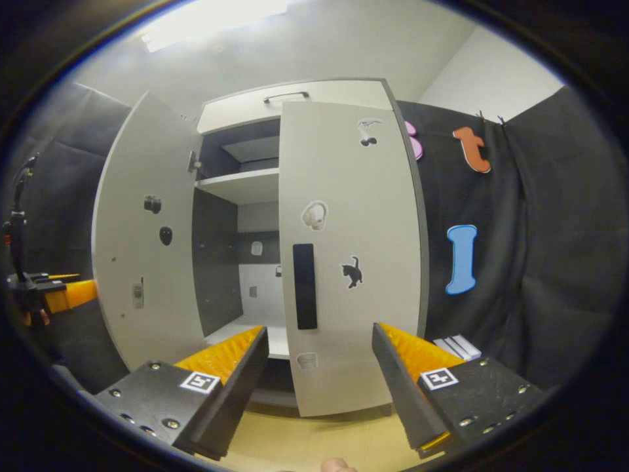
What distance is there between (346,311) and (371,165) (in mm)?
310

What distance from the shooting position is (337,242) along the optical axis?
0.360 m

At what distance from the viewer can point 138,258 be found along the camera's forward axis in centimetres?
23.9

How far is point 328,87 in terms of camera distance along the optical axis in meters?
0.396

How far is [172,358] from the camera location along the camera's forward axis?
261 millimetres

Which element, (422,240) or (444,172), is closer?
(422,240)

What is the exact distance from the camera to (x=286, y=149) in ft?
1.174

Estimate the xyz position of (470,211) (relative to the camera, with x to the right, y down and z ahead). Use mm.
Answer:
(607, -114, 650)

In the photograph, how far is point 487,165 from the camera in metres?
0.624

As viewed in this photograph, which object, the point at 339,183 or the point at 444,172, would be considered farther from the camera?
the point at 444,172

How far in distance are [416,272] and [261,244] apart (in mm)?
490

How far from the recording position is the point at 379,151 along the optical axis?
0.370 meters

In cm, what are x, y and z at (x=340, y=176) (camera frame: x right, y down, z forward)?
(4.7, -12.2, 36.3)

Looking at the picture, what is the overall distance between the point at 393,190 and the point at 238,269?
0.550 meters

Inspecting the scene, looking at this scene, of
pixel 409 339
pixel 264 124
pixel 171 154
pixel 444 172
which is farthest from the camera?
pixel 444 172

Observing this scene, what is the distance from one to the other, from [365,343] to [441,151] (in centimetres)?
80.9

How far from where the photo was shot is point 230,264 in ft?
2.002

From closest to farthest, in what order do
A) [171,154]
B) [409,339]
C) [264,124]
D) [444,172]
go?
[409,339], [171,154], [264,124], [444,172]

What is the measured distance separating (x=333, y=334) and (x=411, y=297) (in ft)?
0.542

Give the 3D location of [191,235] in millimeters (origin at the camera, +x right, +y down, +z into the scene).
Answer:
(-275, -4, 412)

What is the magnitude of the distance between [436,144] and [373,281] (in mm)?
711

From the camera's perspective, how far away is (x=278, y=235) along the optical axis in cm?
67.5
